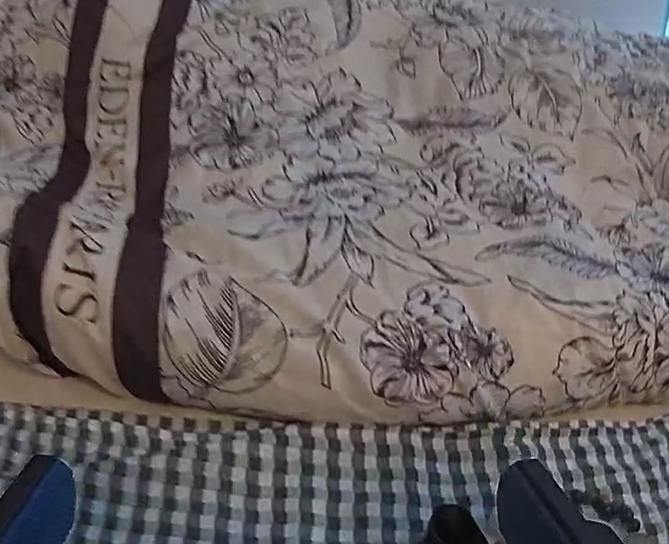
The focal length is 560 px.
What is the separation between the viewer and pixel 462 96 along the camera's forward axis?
61.1 centimetres

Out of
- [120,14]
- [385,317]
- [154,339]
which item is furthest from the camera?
[120,14]

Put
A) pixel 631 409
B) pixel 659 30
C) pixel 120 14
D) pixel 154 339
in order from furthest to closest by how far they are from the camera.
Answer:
pixel 659 30, pixel 120 14, pixel 631 409, pixel 154 339

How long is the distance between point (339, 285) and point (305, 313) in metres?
0.042

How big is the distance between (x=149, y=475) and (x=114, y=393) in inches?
3.30

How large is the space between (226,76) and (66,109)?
183mm

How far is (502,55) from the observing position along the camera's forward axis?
0.630 m

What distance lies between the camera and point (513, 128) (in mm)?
602

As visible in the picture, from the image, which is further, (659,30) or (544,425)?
(659,30)

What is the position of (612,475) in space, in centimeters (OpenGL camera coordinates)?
(22.5, -15.6, -38.3)

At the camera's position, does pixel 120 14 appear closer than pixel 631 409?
No

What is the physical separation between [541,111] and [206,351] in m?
0.472

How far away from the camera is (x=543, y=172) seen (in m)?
0.566

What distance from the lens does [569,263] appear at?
1.505 feet

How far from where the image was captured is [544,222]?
19.61 inches

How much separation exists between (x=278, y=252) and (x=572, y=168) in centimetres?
34.9

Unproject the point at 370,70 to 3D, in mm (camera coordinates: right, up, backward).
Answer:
(45, 236, -624)

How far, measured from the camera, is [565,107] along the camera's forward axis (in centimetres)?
60.3

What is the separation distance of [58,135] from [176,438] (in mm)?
378

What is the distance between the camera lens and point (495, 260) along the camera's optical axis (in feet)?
1.515

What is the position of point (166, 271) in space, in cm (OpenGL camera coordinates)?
(-12.6, 0.1, -40.7)

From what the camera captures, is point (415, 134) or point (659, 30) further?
point (659, 30)

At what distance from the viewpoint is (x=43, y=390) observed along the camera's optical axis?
0.411m
